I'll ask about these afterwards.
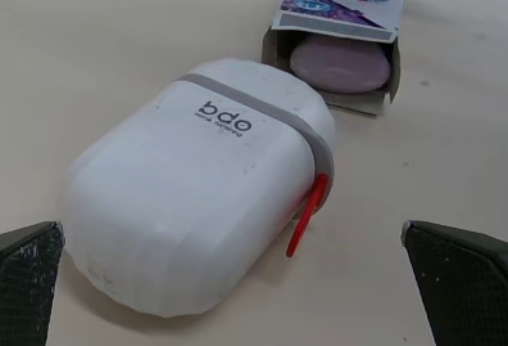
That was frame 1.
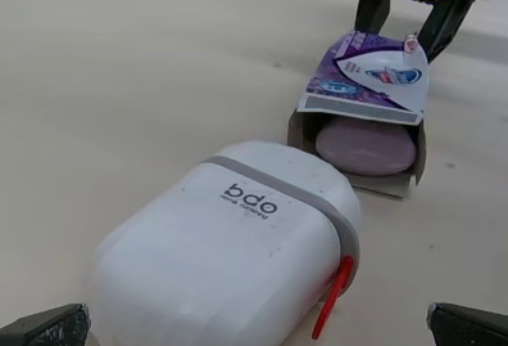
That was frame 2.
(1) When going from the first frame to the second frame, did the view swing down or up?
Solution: Up
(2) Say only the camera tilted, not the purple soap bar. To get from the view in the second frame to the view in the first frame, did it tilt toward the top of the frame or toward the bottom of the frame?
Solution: Toward the bottom of the frame
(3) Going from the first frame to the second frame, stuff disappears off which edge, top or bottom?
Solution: Bottom
